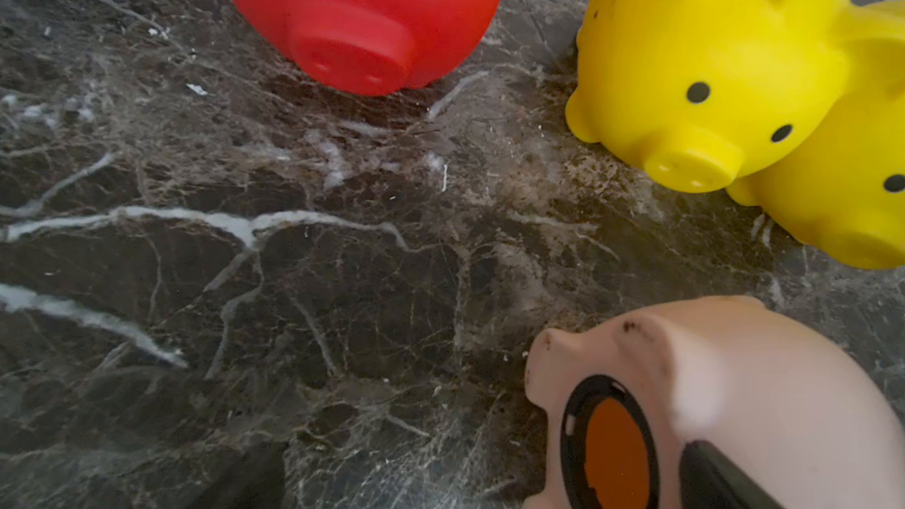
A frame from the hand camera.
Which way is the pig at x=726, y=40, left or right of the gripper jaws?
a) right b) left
a

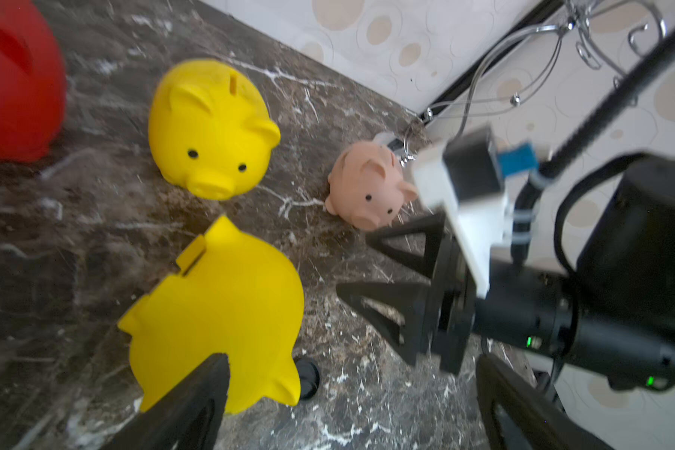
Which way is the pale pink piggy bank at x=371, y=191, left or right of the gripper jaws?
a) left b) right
b

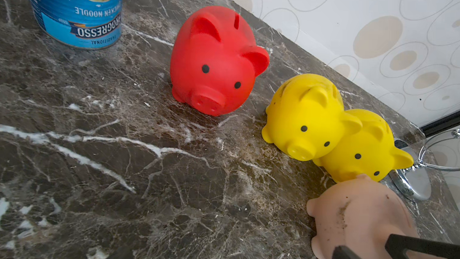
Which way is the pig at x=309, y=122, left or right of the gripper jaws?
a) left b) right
b

